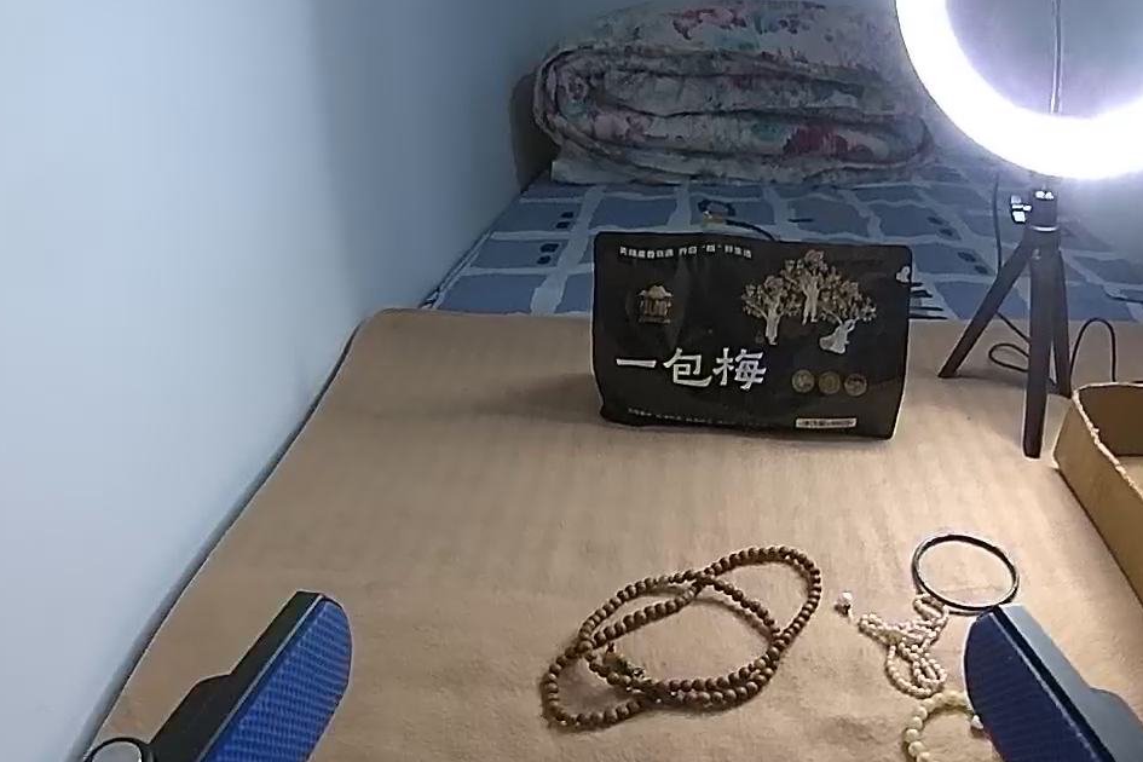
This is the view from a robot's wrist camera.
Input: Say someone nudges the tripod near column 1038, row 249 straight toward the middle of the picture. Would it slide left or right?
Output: left
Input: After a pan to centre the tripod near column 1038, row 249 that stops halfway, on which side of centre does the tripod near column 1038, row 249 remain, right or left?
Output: right
